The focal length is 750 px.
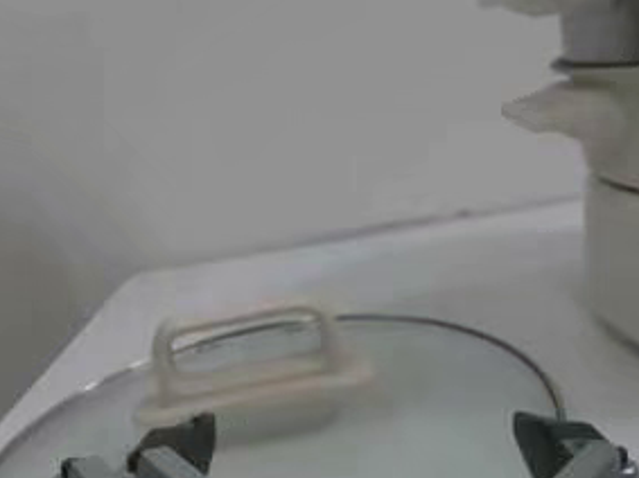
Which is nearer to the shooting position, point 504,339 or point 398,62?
point 504,339

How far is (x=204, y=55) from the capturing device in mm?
689

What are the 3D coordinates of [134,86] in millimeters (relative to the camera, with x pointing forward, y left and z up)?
(700, 173, 142)

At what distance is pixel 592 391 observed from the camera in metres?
0.35

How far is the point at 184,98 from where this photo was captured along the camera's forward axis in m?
0.70

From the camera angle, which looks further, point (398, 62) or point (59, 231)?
point (59, 231)

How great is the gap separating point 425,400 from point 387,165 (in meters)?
0.37

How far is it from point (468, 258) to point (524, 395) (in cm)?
24.0

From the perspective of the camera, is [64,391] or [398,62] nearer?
[64,391]

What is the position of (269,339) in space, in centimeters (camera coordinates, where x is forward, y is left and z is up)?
(47.2, 3.1, -6.4)

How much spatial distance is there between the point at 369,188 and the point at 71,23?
0.32m

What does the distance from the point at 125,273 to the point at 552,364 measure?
478mm

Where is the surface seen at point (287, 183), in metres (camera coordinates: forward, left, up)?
(0.716, 0.030, 0.053)

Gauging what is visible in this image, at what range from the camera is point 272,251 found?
2.372 ft

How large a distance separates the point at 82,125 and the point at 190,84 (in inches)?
4.42

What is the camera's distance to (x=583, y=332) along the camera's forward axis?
1.378 ft

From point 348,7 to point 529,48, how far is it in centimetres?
16.7

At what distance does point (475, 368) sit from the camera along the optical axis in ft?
1.30

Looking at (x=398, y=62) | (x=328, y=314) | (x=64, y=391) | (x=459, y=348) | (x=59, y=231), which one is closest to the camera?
(x=328, y=314)

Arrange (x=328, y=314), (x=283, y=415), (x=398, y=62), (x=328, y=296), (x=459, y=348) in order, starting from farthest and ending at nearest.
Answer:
(x=398, y=62), (x=328, y=296), (x=459, y=348), (x=283, y=415), (x=328, y=314)

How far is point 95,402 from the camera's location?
1.453ft

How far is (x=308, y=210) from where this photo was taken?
721 millimetres

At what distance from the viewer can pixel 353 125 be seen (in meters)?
0.70
